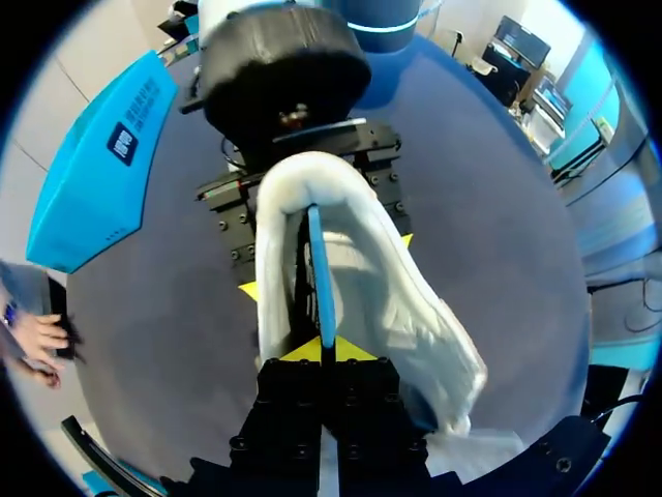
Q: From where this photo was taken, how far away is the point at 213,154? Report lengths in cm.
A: 22.8 cm
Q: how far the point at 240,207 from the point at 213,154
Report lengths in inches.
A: 6.6 in
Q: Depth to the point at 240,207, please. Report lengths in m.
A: 0.126 m
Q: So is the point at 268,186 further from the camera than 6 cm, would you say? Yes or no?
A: yes
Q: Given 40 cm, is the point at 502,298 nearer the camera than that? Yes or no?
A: yes
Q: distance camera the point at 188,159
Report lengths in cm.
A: 23.0 cm
